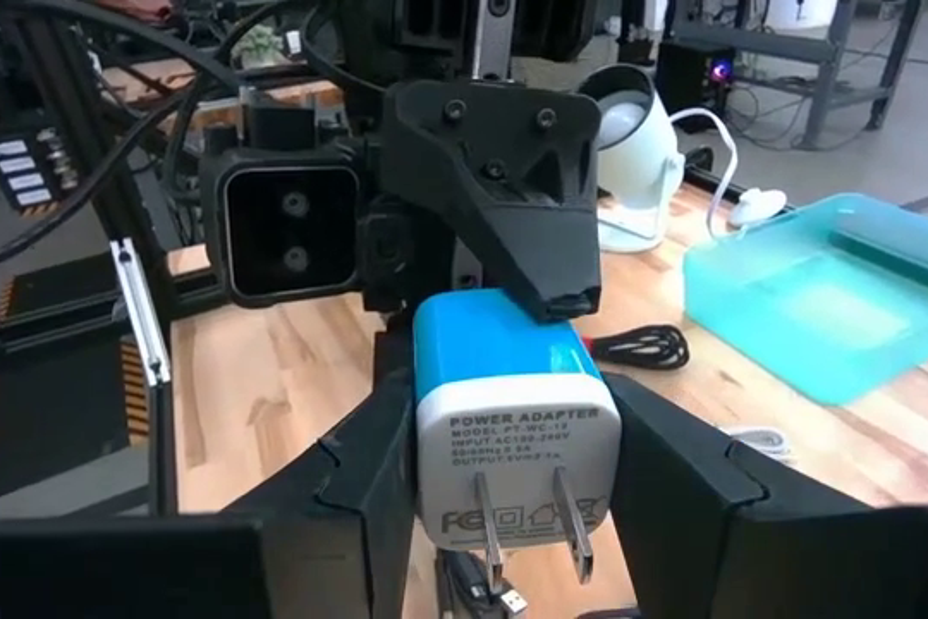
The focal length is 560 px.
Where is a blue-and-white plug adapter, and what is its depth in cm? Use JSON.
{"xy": [516, 413], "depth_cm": 7.8}
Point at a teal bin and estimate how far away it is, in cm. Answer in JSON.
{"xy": [841, 291], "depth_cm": 57.6}
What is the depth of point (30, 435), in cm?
167.2
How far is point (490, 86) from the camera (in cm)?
14.0
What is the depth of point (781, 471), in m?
0.067
